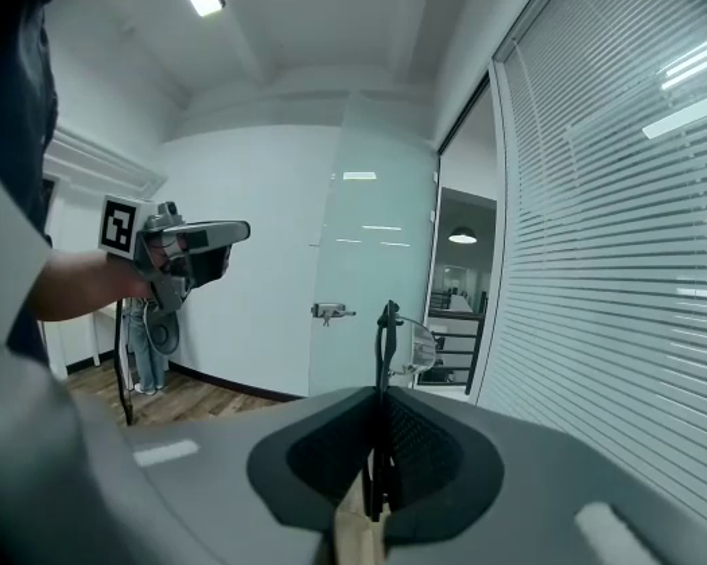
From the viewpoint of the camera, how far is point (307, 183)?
1.574m

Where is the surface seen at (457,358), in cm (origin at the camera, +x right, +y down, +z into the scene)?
(106.6, 80.0, 186.5)

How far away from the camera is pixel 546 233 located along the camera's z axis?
0.397 metres

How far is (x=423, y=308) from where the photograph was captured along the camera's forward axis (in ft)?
4.930

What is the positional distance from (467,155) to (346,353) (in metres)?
2.048

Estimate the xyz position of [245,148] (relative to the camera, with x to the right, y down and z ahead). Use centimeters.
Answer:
(-101.5, -121.6, 160.9)

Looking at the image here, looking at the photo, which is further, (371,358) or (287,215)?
(287,215)

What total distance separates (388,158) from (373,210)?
0.392 meters

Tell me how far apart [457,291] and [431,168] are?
1.325 meters

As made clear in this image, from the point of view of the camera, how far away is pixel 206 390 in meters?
1.619

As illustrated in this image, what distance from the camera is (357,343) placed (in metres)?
1.198

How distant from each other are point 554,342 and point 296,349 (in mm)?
1691

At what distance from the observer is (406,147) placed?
4.122ft

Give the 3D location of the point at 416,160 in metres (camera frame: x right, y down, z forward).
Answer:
(0.440, -0.901, 1.319)

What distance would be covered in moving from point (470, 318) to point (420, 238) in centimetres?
97.2

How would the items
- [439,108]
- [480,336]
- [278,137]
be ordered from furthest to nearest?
[480,336] → [278,137] → [439,108]

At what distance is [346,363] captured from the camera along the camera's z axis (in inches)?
46.05

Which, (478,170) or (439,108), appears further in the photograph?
(478,170)

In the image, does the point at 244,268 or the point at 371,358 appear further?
the point at 244,268

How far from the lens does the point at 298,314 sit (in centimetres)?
164.2

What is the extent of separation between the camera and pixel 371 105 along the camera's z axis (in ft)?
3.553

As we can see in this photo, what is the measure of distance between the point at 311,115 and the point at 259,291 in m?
1.619

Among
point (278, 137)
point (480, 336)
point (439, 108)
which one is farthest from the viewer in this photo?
point (480, 336)
